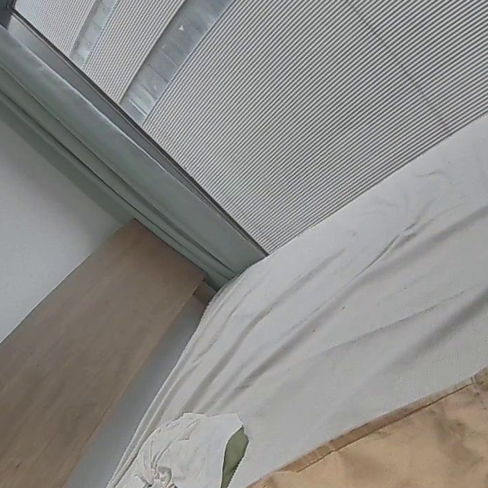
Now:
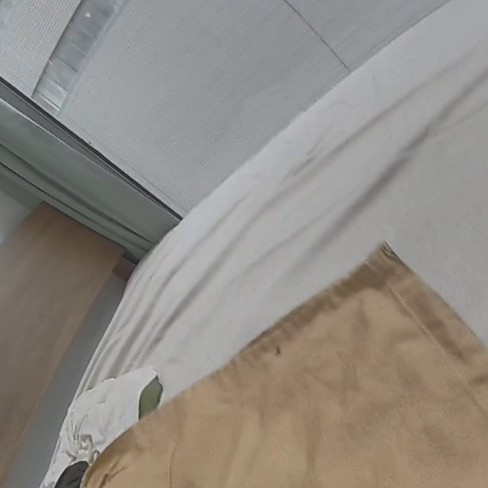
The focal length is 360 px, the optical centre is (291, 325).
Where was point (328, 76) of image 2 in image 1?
[426, 134]
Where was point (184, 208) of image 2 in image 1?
[269, 243]
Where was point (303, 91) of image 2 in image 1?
[399, 146]
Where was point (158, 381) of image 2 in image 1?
[244, 432]
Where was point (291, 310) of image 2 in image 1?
[392, 406]
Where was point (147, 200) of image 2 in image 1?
[232, 230]
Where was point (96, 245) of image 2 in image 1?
[181, 268]
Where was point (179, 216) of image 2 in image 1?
[263, 251]
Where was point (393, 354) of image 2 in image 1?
[486, 480]
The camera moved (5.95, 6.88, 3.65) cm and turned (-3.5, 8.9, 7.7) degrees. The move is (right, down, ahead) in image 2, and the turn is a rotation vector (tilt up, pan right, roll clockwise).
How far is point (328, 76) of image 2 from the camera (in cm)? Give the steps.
Match in image 1: (426, 134)
Lens distortion: too large to triangulate
Depth ≈ 95.7 cm
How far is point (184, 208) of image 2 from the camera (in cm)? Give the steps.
Match in image 1: (269, 243)
Lens distortion: too large to triangulate
Depth ≈ 133.0 cm
